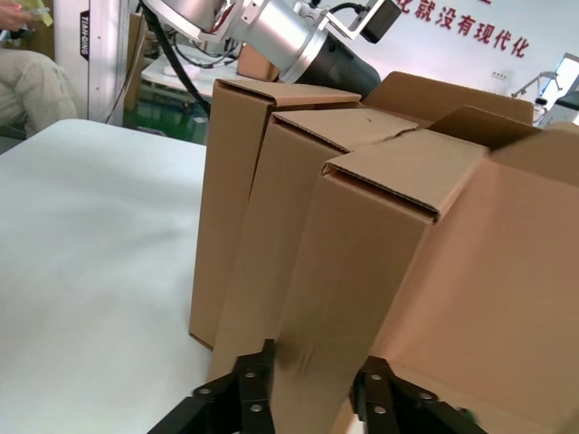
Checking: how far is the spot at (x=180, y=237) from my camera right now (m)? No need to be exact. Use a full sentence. The depth of the spot at (x=180, y=237) is 0.50 meters.
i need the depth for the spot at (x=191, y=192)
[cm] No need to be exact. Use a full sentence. The spot at (x=191, y=192) has a depth from the camera of 63 centimeters.
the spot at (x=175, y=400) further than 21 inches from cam No.
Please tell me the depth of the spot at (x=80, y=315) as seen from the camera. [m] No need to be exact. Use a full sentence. The camera sees the spot at (x=80, y=315) at a depth of 0.34 meters.
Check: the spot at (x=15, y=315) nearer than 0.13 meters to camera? No.
